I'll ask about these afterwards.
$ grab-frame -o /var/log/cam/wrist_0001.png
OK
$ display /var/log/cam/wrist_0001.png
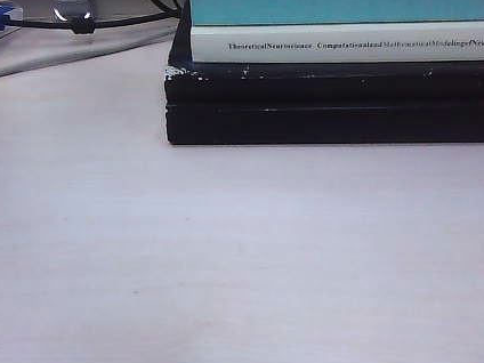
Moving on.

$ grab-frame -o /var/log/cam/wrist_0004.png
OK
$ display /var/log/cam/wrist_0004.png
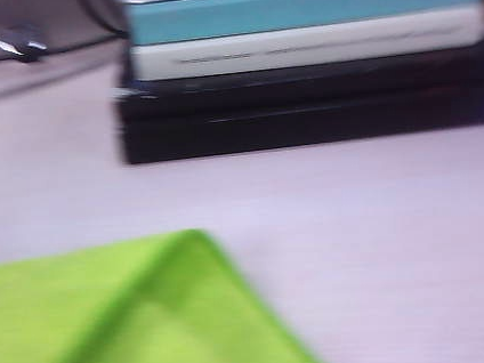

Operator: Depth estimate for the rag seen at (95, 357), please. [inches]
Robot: 7.4
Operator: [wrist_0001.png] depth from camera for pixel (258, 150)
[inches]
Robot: 14.7
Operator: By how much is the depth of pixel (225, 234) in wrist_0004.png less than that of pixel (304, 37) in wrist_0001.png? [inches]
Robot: 2.3
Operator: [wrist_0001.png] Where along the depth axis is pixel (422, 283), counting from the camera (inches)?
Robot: 10.5
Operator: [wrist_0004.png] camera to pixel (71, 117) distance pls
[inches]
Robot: 17.8
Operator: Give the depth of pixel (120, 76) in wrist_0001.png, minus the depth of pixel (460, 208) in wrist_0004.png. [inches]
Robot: 6.6
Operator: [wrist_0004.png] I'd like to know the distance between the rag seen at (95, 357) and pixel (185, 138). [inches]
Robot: 8.3
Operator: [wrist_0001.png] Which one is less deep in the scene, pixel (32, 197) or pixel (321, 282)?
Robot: pixel (321, 282)
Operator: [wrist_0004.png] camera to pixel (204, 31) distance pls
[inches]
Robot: 14.7
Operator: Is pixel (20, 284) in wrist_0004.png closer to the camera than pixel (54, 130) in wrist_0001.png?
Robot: yes
